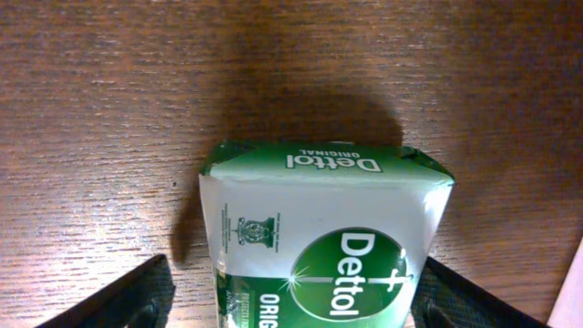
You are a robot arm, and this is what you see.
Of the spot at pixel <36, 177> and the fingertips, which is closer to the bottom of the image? the fingertips
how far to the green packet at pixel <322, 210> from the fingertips 4.1 cm
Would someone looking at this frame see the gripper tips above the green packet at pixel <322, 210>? no
